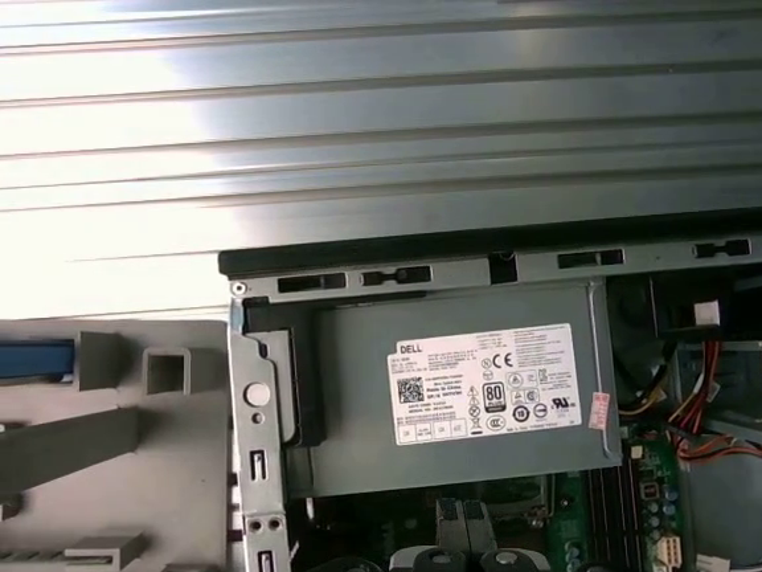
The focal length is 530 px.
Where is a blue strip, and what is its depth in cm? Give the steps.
Location: (33, 359)
Edges: (37, 342), (37, 380)
Apparent size = 380 - 342 = 38 px
Physical size: about 2.3 cm
Depth = focal length * physical size / apparent size = 530 * 2.3 / 38 = 32.1 cm
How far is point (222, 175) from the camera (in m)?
0.38
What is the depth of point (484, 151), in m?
0.38
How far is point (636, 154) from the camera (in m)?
0.38
